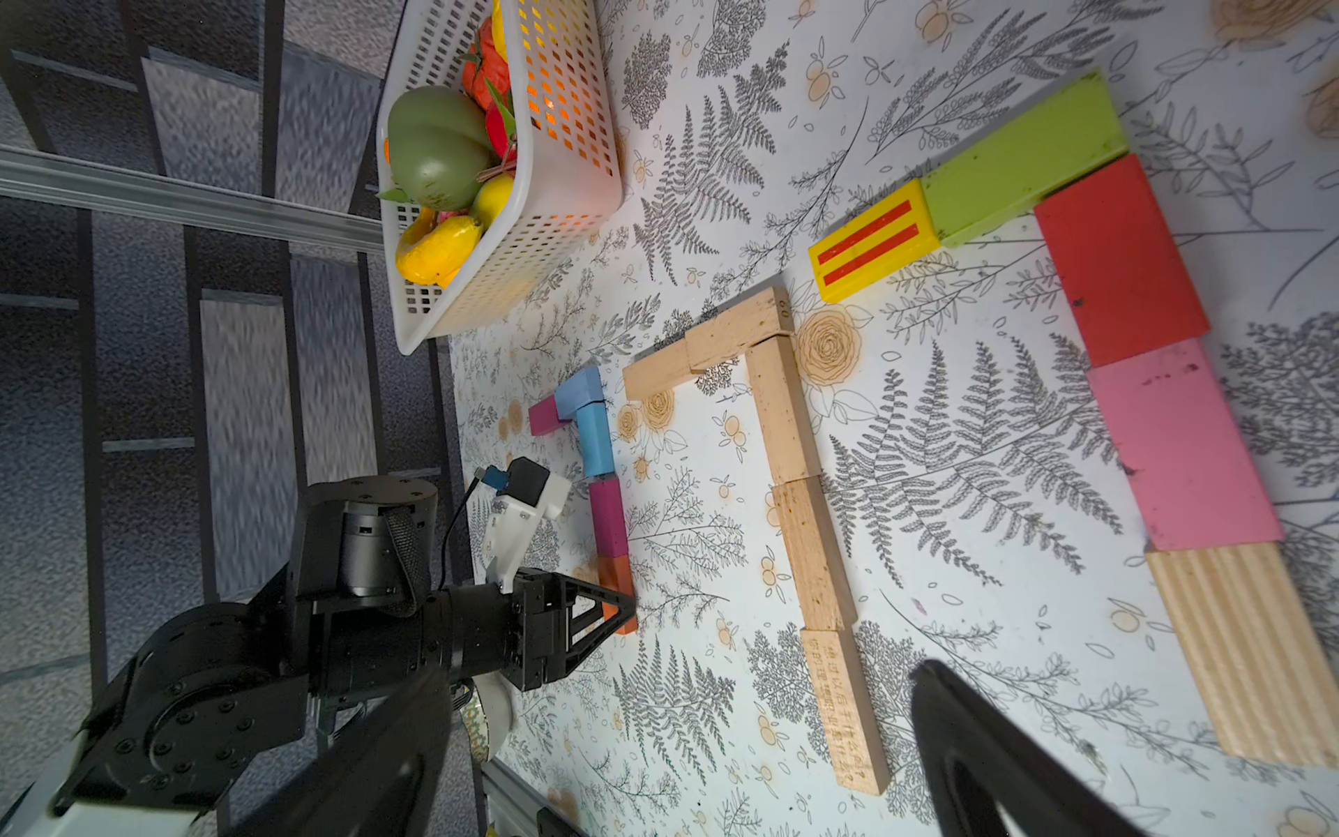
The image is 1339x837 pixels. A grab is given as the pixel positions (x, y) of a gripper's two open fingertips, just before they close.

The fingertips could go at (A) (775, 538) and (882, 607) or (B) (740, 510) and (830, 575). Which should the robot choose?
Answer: A

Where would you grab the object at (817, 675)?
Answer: [[766, 506], [853, 493]]

